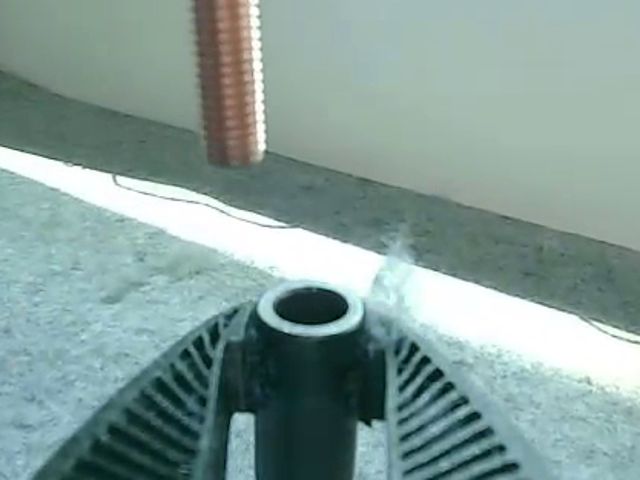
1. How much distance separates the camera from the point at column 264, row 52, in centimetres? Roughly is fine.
~55 centimetres
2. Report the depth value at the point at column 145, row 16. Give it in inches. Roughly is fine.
~24 inches
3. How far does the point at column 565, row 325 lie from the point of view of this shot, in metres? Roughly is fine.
~0.38 metres
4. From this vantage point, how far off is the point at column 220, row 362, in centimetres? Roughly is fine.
~11 centimetres
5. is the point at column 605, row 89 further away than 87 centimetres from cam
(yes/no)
No
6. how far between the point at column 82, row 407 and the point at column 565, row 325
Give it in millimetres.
~251 millimetres
